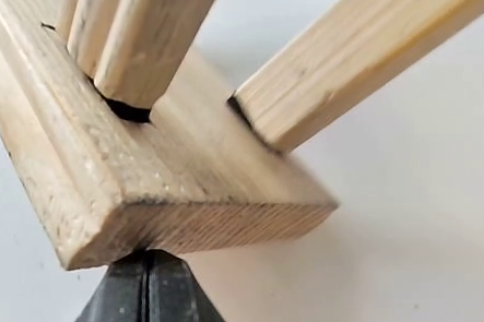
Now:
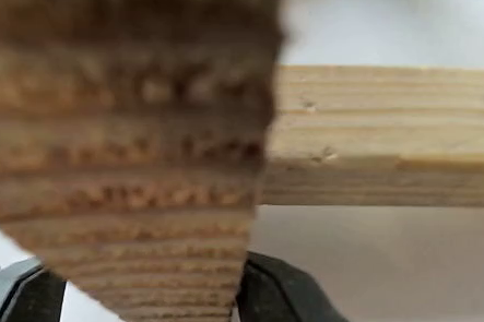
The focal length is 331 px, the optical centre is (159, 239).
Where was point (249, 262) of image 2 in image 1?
on the gripper
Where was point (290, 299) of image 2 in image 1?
on the gripper
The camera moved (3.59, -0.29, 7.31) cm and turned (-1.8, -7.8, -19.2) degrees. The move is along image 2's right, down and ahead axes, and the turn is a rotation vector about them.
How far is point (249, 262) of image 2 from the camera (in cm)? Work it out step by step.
Match in image 1: it moves with the camera, so can't triangulate
Depth by eye: about 8.0 cm
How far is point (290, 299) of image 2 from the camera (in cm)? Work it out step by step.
Match in image 1: it moves with the camera, so can't triangulate
Depth by eye: about 6.5 cm
